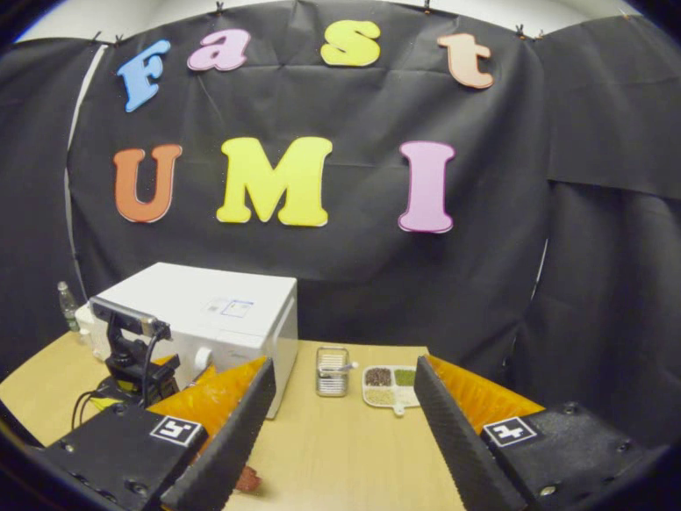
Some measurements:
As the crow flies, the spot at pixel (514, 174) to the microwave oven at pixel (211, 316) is 950 millimeters.
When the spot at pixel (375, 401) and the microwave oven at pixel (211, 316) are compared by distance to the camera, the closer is the microwave oven at pixel (211, 316).
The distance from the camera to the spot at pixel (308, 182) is 829 millimeters.
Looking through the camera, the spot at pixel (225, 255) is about 889 millimeters away.
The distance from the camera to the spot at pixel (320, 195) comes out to 836 millimeters.
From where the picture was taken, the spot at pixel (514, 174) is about 743 millimeters away.
